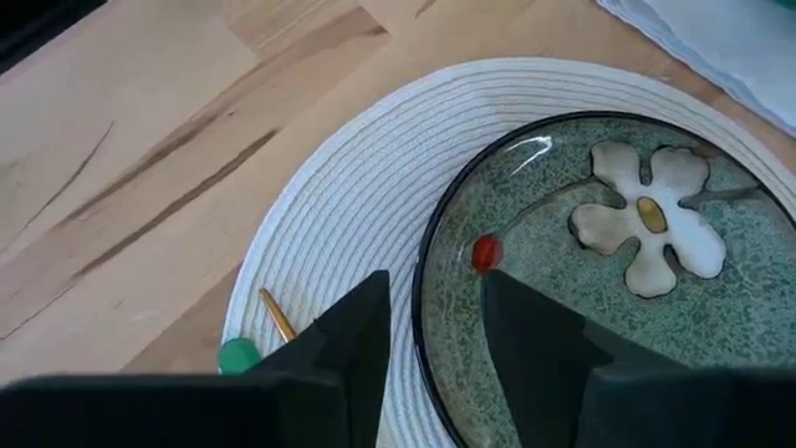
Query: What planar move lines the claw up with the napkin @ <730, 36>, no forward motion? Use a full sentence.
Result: The sideways and vertical offset from the gripper's axis to the napkin @ <730, 36> is 20.2 cm right and 7.8 cm up.
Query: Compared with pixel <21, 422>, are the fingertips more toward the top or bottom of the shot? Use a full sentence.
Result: The fingertips are nearer the top of the shot than pixel <21, 422>.
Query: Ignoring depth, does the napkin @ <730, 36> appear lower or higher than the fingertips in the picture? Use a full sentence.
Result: In the picture, the napkin @ <730, 36> appears higher than the fingertips.
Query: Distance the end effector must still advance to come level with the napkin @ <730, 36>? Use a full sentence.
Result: The forward offset of the napkin @ <730, 36> from the gripper's fingertips along the tool axis is 18.4 cm.
